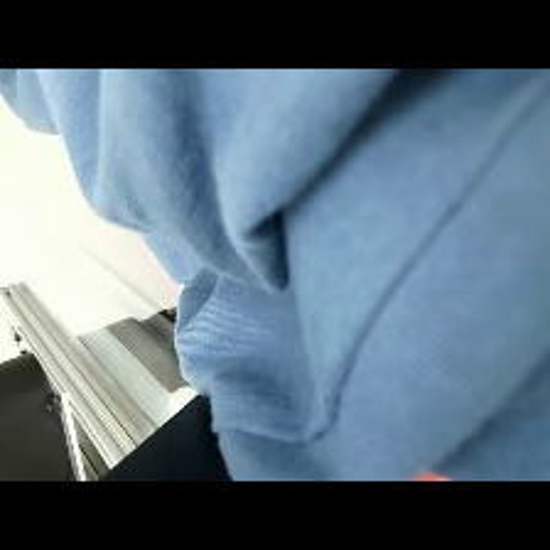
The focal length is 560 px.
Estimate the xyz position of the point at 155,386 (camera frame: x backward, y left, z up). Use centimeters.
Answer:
(-34.5, 5.1, -5.0)

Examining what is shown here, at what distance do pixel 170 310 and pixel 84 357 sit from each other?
0.210 metres

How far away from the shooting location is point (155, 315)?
1.202 feet

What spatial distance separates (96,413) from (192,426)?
351 millimetres

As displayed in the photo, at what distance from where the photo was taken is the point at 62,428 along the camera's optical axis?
53.9 cm

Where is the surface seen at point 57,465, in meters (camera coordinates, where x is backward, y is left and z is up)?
(-0.558, 0.179, -0.158)

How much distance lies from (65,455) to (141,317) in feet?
0.802

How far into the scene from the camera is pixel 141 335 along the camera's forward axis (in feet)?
1.234

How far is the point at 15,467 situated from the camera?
0.536 m

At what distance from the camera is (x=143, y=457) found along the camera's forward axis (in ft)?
0.420

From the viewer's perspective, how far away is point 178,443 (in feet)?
0.444

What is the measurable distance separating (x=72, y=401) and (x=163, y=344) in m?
0.177

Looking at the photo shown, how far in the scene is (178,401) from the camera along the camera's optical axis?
327 millimetres

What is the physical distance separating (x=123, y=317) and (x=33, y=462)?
22.7cm

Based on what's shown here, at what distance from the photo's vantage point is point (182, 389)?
12.70 inches

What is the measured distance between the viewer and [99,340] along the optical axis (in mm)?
434

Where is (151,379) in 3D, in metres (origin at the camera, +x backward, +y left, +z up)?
(-0.348, 0.054, -0.046)
